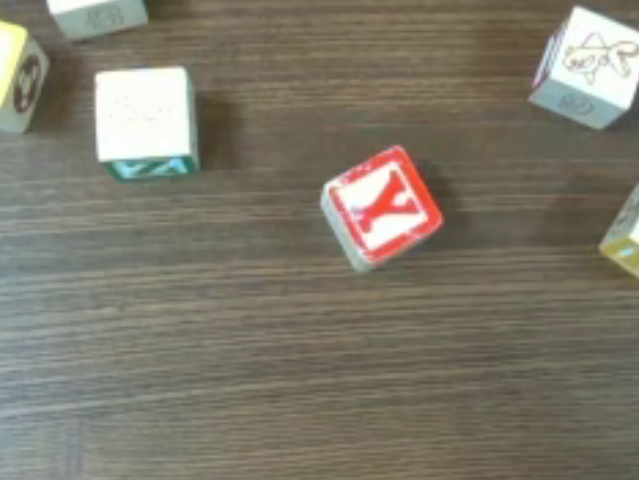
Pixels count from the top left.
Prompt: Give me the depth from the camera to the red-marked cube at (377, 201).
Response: Around 11.5 inches.

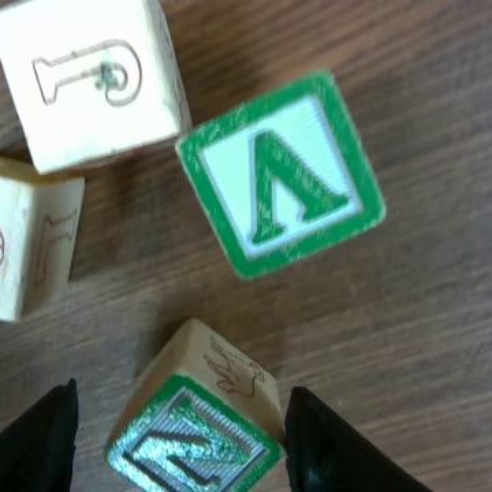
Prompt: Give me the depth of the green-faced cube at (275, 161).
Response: Around 3.1 inches.

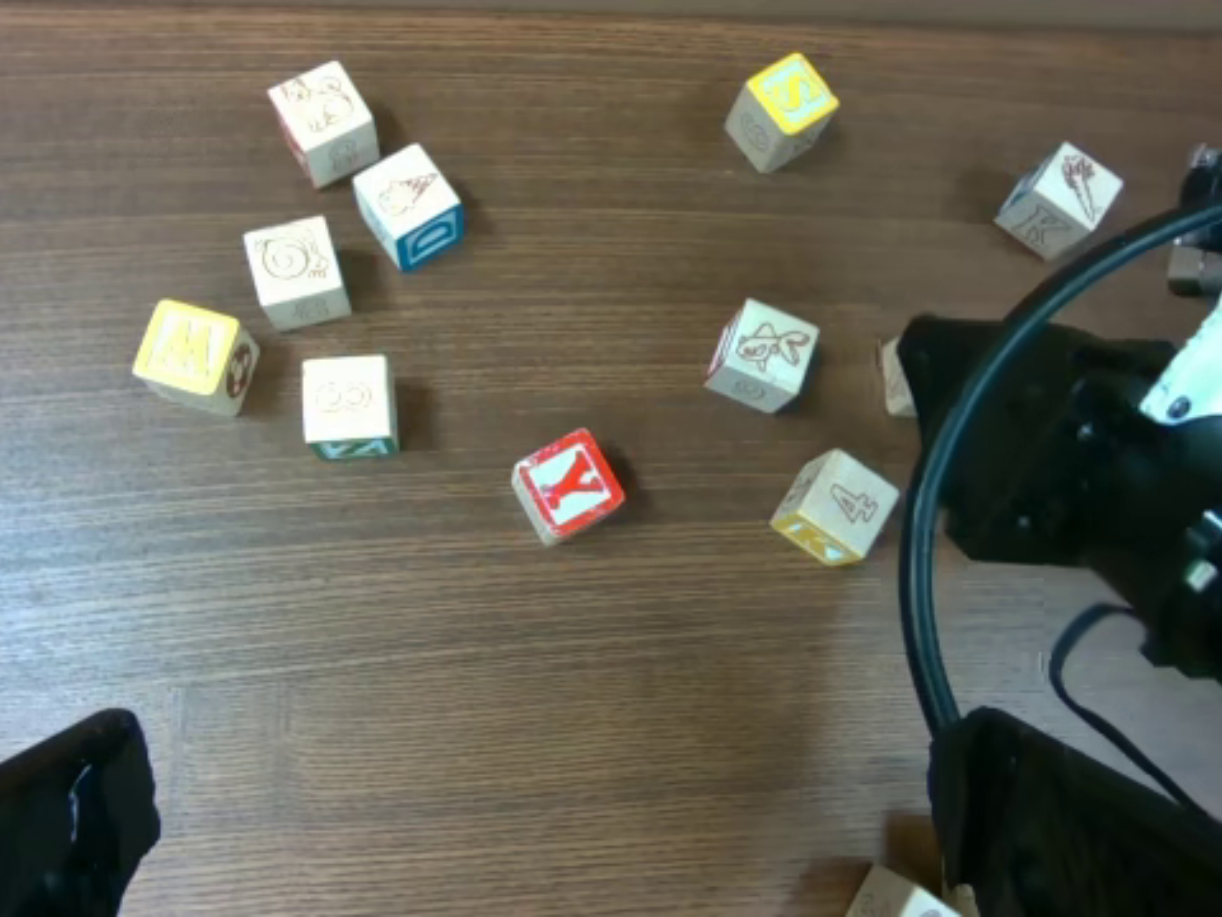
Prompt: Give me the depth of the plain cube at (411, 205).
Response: Around 12.2 inches.

